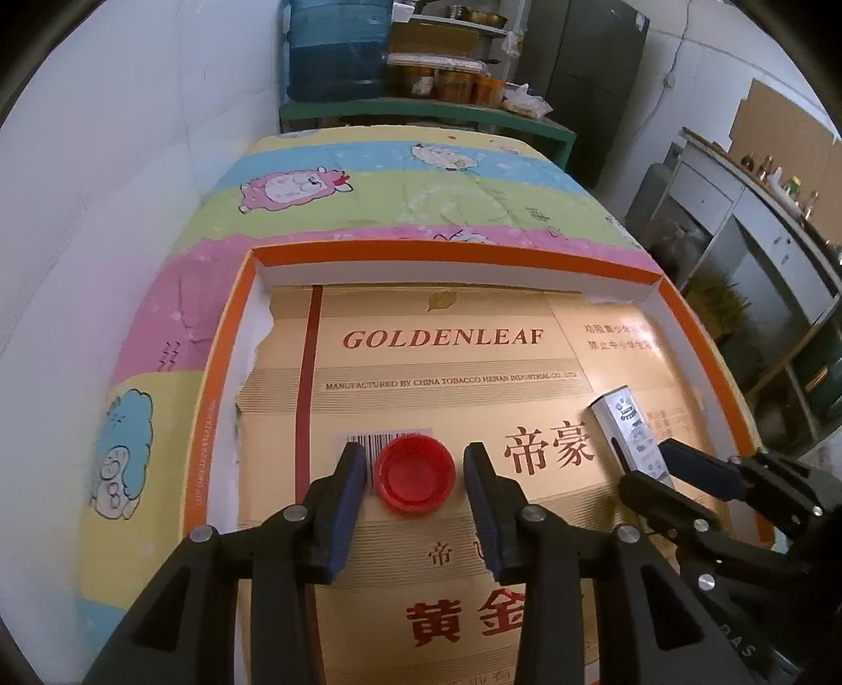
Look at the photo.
From the camera, how far is the red bottle cap? (Unit: cm) -> I'd estimate 12.2 cm.
I'm curious how wide the red bottle cap is. (Unit: cm) -> Approximately 3.1 cm.
